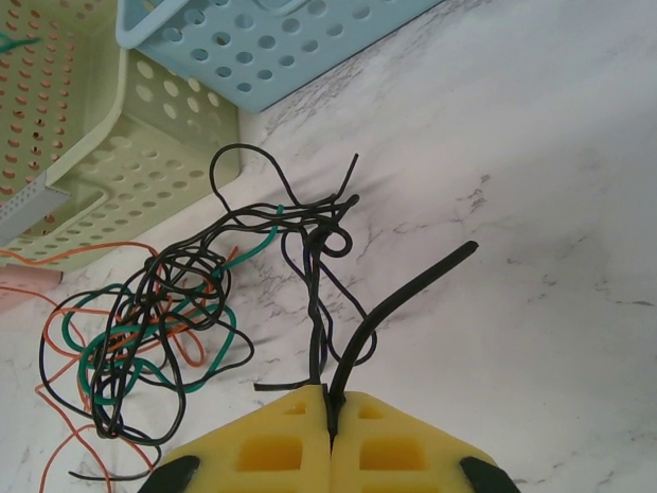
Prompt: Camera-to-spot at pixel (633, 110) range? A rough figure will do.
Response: 14 centimetres

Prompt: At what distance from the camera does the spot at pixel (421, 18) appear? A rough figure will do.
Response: 20 centimetres

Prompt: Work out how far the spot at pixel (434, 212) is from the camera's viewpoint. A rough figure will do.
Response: 18 centimetres

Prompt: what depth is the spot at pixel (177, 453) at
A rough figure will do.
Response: 7 centimetres

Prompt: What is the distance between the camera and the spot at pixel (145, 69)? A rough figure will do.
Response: 20 centimetres

